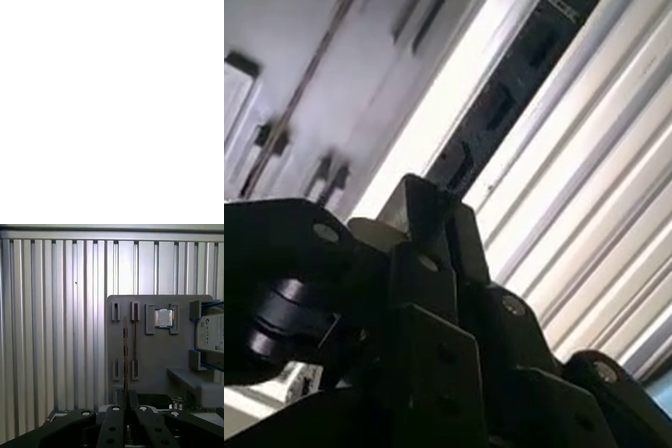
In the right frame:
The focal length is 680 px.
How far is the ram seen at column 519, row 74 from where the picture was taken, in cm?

14.4 centimetres

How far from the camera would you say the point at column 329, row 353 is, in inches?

4.2 inches

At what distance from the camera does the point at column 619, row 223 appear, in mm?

390 millimetres

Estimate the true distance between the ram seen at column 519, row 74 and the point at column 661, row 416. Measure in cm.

7.3 centimetres

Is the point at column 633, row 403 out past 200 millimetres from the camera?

no

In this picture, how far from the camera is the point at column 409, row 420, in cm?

7.5 centimetres

